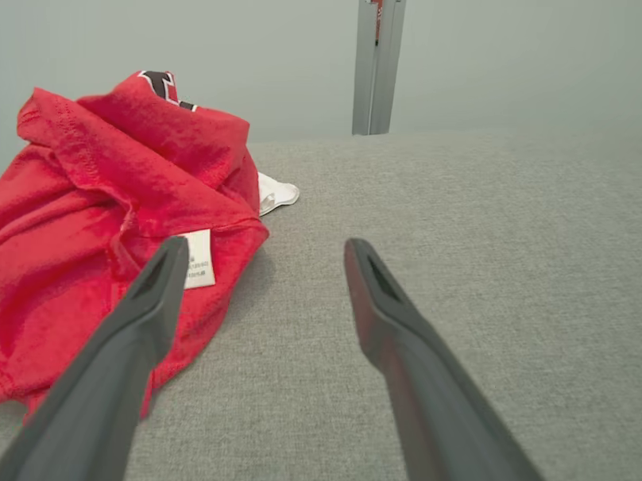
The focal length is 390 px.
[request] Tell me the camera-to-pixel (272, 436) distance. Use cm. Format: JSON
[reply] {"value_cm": 17.8}
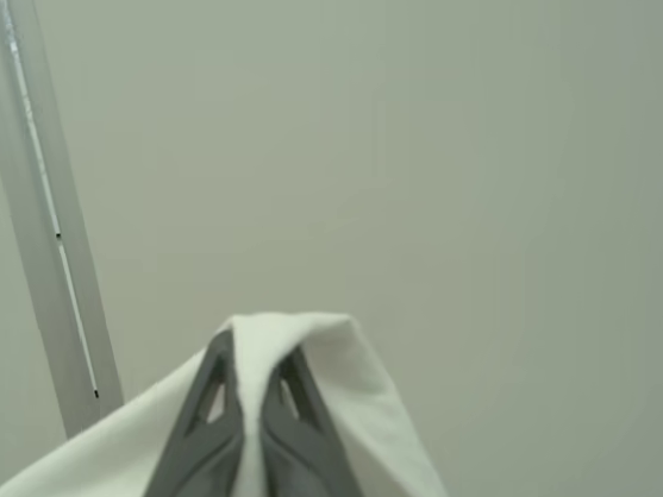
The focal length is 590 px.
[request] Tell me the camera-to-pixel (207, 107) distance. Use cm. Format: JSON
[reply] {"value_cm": 48.6}
